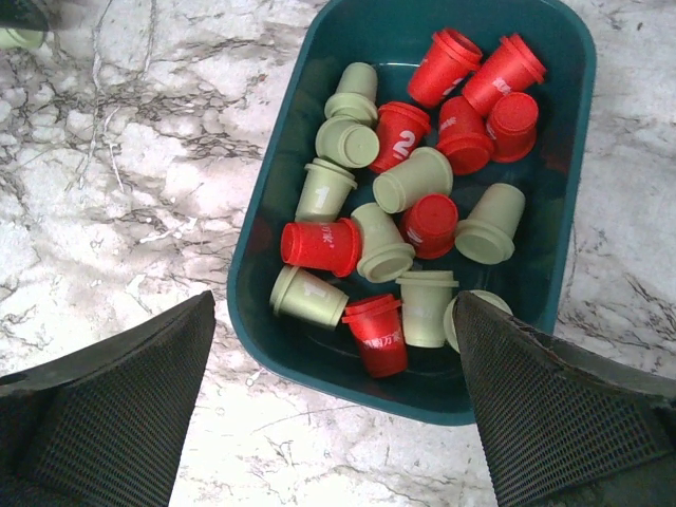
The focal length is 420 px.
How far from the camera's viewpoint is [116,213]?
32.0cm

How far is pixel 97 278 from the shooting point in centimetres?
31.0

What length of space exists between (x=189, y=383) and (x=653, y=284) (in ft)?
0.876

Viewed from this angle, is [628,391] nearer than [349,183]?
Yes

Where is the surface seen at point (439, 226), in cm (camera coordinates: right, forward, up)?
(5.6, 23.2, 1.6)

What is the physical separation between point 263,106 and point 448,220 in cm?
17.8

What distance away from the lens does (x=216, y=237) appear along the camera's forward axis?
0.302 meters

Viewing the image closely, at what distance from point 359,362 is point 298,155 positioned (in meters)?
0.136

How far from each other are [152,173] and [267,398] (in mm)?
194

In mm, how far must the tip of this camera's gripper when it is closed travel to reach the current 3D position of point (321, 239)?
97

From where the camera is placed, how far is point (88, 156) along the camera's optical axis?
13.28 inches

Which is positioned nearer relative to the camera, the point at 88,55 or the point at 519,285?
the point at 519,285

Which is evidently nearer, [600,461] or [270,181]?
[600,461]

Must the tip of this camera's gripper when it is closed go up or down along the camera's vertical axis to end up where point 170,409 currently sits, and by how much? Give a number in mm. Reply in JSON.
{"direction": "down", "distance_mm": 23}

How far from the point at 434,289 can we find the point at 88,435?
0.621 ft

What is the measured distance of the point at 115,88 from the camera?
13.75 inches

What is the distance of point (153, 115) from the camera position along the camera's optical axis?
336 millimetres

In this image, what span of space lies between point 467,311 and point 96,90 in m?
0.369

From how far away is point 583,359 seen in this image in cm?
8.7

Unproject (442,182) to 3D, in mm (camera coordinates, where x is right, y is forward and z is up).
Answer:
(61, 249, 44)

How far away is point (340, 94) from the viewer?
0.882ft

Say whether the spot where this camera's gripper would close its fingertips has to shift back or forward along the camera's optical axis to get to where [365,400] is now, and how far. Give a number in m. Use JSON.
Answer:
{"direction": "forward", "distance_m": 0.047}

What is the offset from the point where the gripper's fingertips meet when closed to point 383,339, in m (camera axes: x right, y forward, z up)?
(0.030, 0.086, -0.029)

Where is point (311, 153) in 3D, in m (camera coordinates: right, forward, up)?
(-0.020, 0.282, 0.069)

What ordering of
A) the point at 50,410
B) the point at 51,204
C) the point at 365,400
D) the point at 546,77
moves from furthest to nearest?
1. the point at 51,204
2. the point at 546,77
3. the point at 365,400
4. the point at 50,410

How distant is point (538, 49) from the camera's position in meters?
0.254

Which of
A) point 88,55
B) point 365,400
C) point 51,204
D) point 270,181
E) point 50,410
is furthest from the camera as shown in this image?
point 88,55
